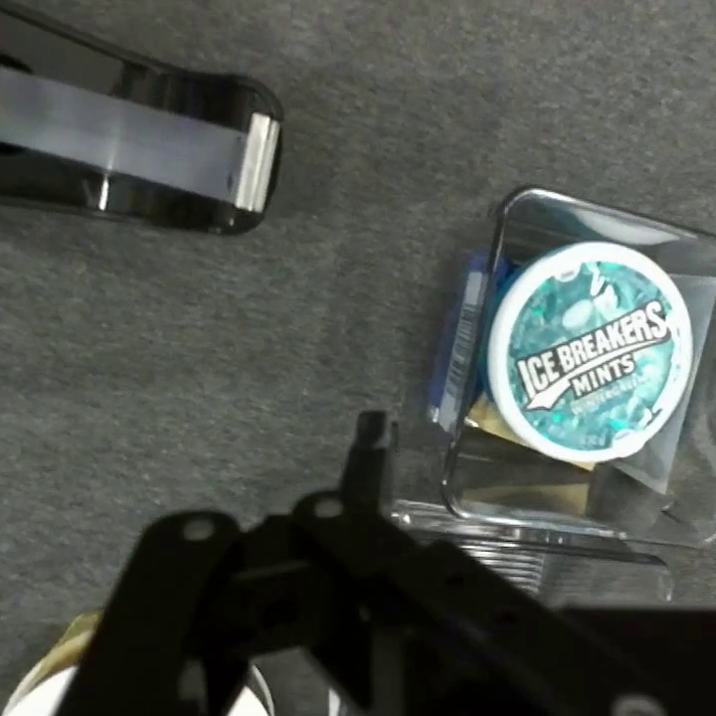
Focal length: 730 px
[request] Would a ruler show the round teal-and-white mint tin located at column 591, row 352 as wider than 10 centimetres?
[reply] no
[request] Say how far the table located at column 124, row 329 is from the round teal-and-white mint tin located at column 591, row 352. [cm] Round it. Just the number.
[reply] 16
